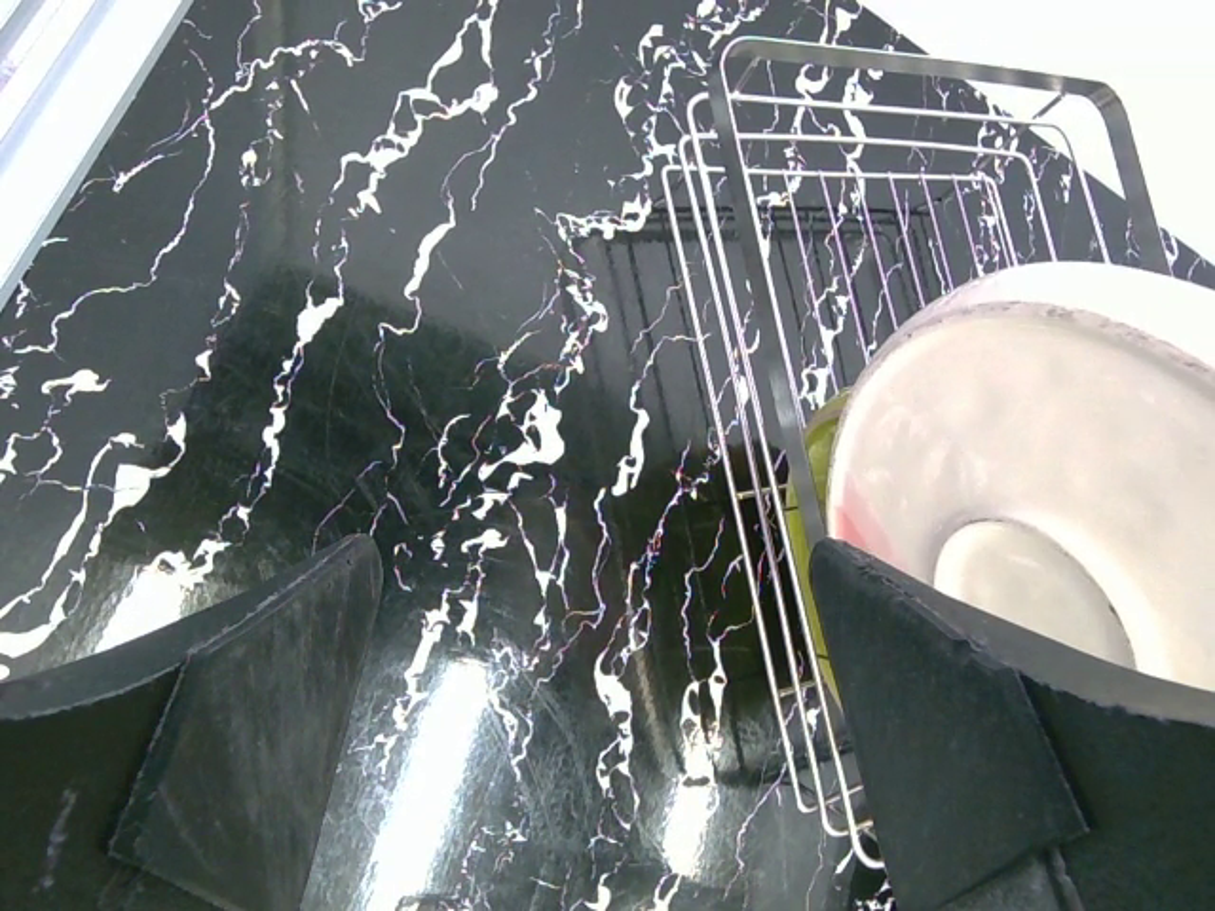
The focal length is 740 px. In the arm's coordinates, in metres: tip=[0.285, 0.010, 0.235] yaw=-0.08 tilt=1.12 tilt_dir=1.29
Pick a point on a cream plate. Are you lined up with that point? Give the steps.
Cream plate: pixel (1022, 460)
Going straight down, the gripper lands at: (417, 592)
Gap right in the picture ≈ 0.137 m
Gap up in the picture ≈ 0.035 m
Picture right, in the arm's axes = (cos(yaw), sin(yaw)) = (cos(-0.08), sin(-0.08)) = (0.997, -0.080)
Picture up, in the arm's axes = (-sin(yaw), cos(yaw)) = (0.080, 0.997)
Move = gap right × picture right + gap up × picture up = 0.137 × (0.997, -0.080) + 0.035 × (0.080, 0.997) = (0.139, 0.024) m
New position = tip + move = (0.285, 0.010) + (0.139, 0.024) = (0.424, 0.034) m
Distance to move = √(0.139² + 0.024²) = 0.141 m
Lined up (within 0.02 m)? 0.141 ≥ 0.02, so no
